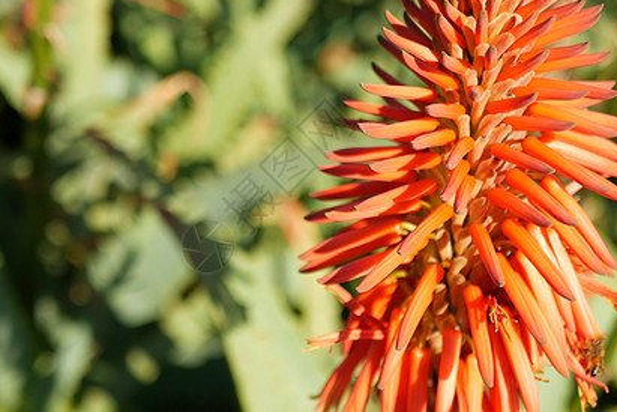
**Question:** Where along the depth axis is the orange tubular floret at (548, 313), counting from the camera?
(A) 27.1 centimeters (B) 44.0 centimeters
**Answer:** A

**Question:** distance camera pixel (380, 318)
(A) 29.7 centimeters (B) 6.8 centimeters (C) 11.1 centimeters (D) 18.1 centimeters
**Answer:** A

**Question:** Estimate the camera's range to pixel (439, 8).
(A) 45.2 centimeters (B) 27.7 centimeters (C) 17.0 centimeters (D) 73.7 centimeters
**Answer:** B

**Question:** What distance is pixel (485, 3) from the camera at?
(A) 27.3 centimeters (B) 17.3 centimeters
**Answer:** A

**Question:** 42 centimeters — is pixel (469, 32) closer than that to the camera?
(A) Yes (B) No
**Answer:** A

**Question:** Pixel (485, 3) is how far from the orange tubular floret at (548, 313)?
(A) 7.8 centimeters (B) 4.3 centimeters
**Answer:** A

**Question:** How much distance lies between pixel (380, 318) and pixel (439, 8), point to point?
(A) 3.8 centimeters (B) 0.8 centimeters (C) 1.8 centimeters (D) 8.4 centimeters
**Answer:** D

